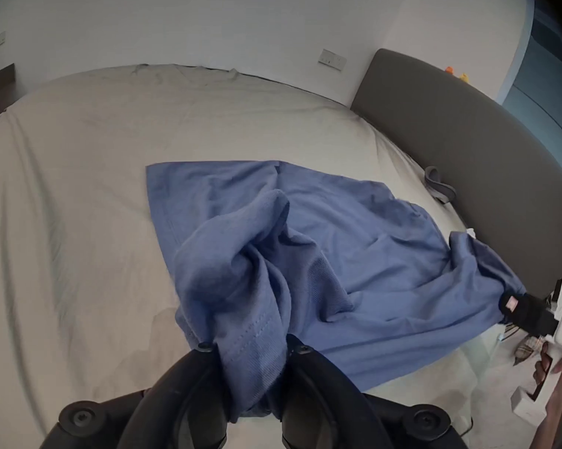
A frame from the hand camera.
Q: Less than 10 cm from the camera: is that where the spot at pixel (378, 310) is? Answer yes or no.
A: no
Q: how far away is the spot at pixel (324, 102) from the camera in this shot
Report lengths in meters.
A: Looks like 1.020 m.
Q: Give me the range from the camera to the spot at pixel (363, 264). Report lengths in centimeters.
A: Looks like 25.7 cm.
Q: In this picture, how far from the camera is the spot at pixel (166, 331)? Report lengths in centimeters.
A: About 14.7 cm from the camera.
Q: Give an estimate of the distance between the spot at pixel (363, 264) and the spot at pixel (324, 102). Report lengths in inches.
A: ~41.3 in
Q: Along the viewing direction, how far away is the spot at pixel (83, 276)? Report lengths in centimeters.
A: I'd say 14.1 cm.
